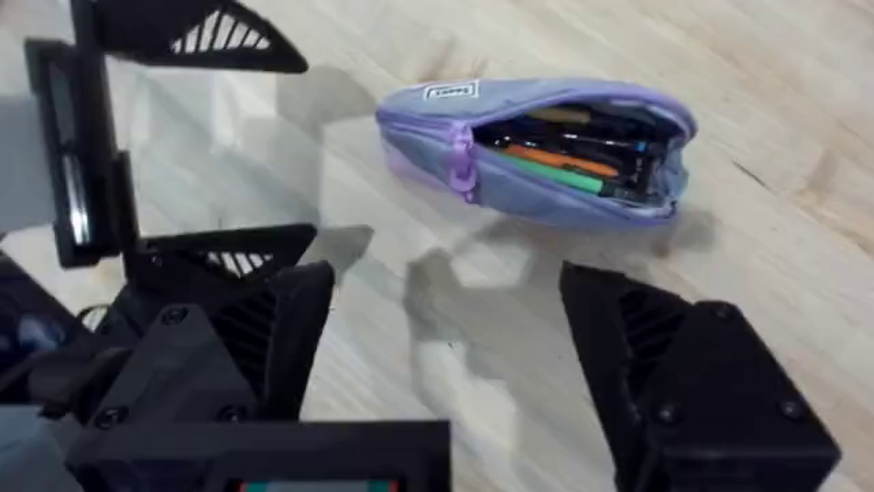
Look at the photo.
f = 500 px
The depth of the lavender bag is 29 cm.
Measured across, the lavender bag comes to 9 cm.
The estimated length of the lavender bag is 19 cm.
